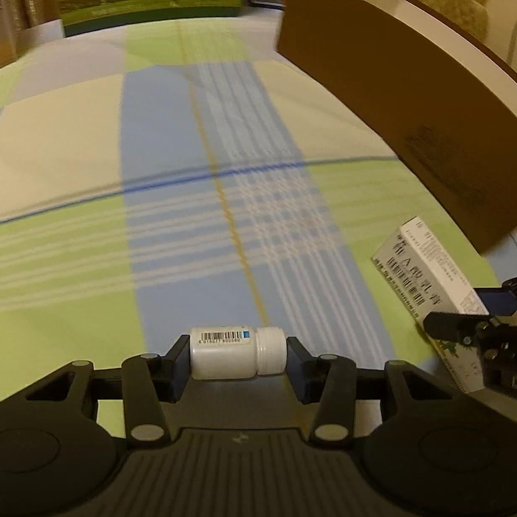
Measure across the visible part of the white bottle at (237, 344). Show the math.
True size ≈ 2.4 cm
Edges: (237, 325), (239, 378)
Apparent size = √((239 - 237)² + (378 - 325)²) = 53 px
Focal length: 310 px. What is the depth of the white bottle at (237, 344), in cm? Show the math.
Depth = focal length × true size / apparent size = 310 × 2.4 / 53 = 14.0 cm
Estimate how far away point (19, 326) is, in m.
0.158
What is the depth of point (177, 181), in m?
0.216
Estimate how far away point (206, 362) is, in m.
0.132
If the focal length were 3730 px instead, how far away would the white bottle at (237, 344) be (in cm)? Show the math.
Depth = focal length × true size / apparent size = 3730 × 2.4 / 53 = 168.9 cm
